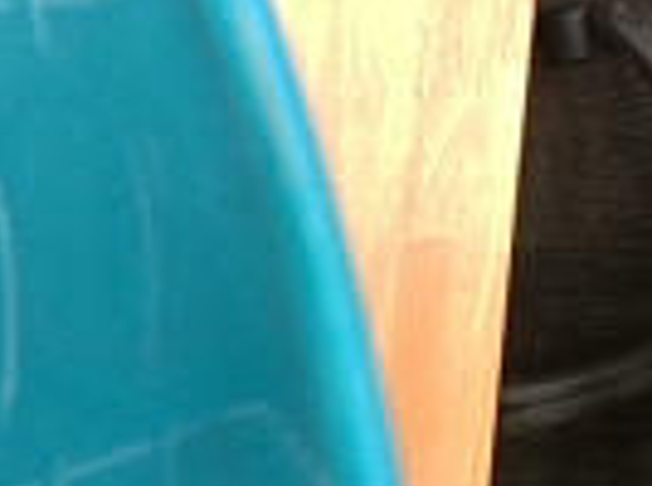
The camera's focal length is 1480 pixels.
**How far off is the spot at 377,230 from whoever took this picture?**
The spot at 377,230 is at a depth of 0.361 m.

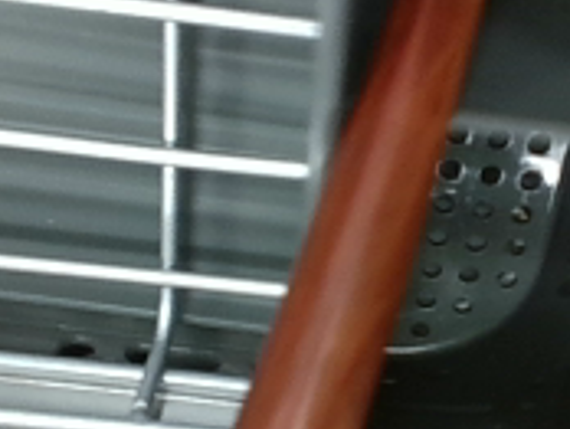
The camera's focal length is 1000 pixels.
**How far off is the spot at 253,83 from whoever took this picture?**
The spot at 253,83 is at a depth of 0.215 m.

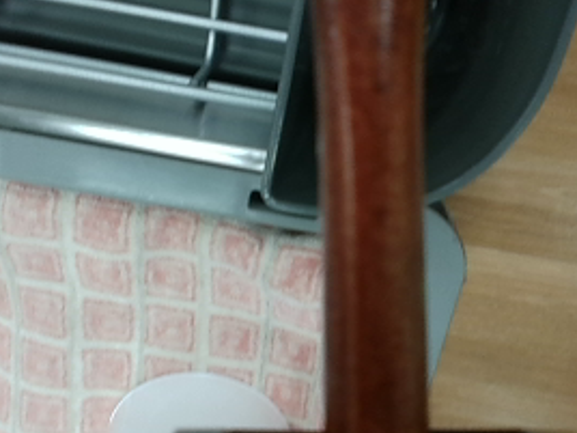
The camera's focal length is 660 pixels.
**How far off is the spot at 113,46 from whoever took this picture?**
The spot at 113,46 is at a depth of 0.252 m.

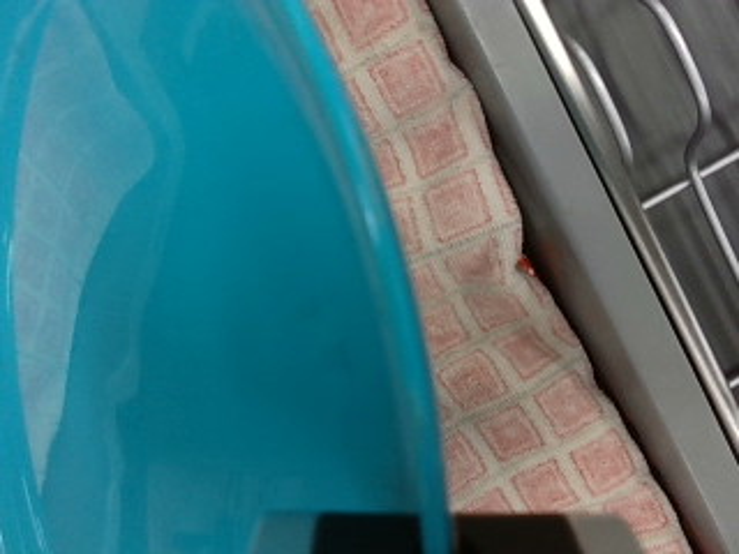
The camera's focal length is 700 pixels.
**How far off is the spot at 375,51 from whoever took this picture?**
The spot at 375,51 is at a depth of 0.212 m.

